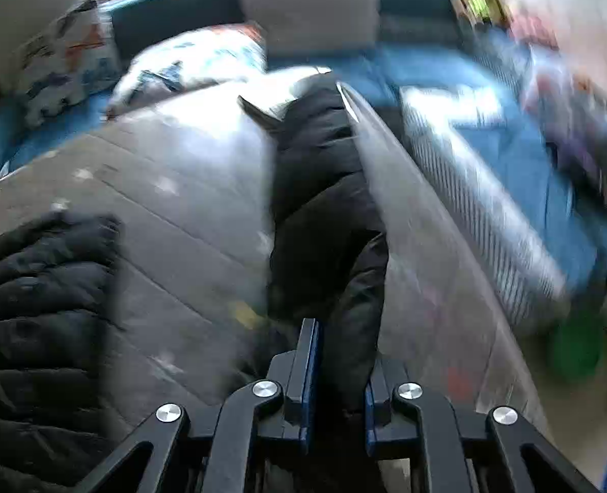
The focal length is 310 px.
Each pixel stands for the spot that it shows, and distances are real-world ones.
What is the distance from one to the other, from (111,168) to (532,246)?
0.856m

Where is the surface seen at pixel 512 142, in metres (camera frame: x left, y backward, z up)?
(-0.674, -0.830, 0.346)

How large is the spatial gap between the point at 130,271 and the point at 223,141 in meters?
0.179

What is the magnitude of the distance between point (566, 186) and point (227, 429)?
1117mm

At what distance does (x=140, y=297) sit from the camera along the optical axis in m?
0.229

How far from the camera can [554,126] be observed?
32.71 inches

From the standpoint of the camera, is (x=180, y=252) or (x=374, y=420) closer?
(x=374, y=420)

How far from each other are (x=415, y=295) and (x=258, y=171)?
189 millimetres

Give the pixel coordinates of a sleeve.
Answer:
(334, 221)

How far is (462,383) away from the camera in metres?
0.215

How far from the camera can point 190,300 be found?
229mm

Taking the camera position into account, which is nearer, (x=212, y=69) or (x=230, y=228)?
(x=230, y=228)

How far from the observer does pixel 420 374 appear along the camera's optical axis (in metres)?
0.223

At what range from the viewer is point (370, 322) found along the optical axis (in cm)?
10.1

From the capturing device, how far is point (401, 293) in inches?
10.19

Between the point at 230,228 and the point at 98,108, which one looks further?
the point at 98,108

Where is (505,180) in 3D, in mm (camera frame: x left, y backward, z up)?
(-556, -735, 188)

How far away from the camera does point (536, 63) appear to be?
0.834 m
